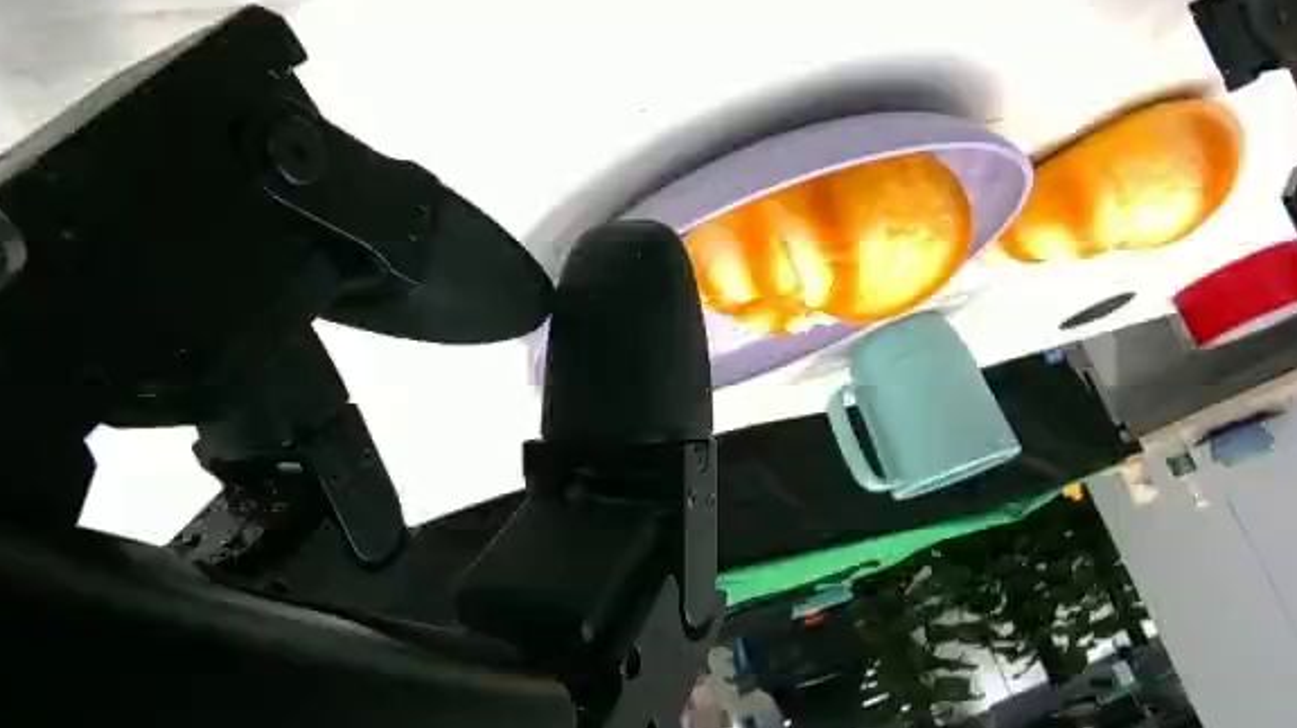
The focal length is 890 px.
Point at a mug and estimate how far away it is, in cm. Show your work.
Position in the image: (928, 402)
Endpoints: (840, 445), (981, 374)
Apparent size = sqrt((981 - 840)**2 + (445 - 374)**2) = 158 px
Actual size ~ 9.1 cm
Depth = focal length * actual size / apparent size = 890 * 9.1 / 158 = 51.3 cm
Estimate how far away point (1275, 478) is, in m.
1.942
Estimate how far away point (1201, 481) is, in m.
2.090
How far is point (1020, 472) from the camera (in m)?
1.087
